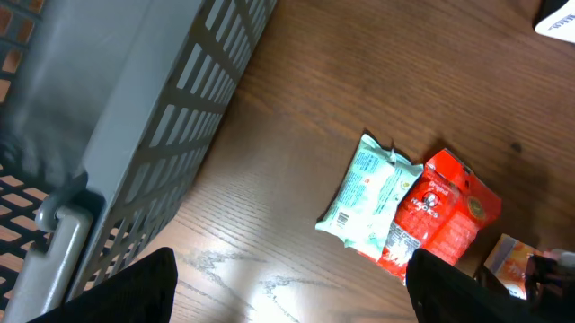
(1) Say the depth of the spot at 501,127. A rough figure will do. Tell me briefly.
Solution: Around 36 centimeters.
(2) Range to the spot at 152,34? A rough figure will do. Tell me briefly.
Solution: 10 centimeters from the camera.
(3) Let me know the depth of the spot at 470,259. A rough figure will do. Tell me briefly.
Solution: Approximately 38 centimeters.
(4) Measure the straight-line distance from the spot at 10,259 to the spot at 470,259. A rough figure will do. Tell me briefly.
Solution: Best guess: 50 centimeters.
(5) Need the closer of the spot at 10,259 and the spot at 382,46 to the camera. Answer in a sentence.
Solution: The spot at 10,259 is the nearer one.
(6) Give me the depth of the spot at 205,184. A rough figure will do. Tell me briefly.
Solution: About 38 centimeters.
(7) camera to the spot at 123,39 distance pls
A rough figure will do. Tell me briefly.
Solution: Depth: 34 centimeters.
